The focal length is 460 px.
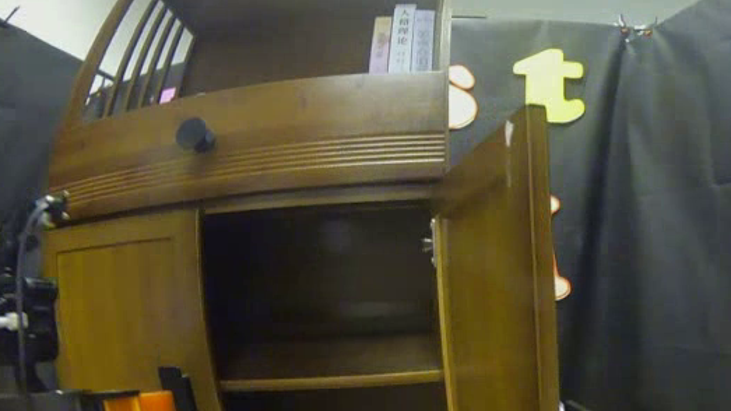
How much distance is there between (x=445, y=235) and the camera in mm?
393

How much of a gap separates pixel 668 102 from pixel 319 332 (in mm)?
988

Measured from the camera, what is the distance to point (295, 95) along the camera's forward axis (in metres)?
0.51

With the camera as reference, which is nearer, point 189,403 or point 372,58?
point 189,403

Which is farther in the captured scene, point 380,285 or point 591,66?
point 591,66

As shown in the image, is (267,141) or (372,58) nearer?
(267,141)

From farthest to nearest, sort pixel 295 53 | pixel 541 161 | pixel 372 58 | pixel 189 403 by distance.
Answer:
pixel 295 53
pixel 372 58
pixel 189 403
pixel 541 161

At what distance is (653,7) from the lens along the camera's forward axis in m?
1.23

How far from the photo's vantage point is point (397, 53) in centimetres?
75.0

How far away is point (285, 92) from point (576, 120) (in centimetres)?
92.5

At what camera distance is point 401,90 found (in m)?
0.49

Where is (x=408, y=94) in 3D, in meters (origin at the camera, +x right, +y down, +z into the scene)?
(0.040, -0.141, 0.492)

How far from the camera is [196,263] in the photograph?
1.588 feet

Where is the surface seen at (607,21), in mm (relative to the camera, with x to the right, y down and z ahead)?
(720, -760, 1261)

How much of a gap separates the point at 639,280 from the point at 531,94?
66.1 centimetres

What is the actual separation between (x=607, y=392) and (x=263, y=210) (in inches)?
38.40

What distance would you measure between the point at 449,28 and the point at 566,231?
778mm

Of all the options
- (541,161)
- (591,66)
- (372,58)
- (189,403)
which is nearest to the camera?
(541,161)

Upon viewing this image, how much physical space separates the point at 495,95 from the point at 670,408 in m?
1.01

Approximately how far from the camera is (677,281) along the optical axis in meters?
0.73

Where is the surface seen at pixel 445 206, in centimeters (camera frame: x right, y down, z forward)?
(6.9, 0.1, 38.9)

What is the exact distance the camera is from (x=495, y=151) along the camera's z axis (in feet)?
0.75

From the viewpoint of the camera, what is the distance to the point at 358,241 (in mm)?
849
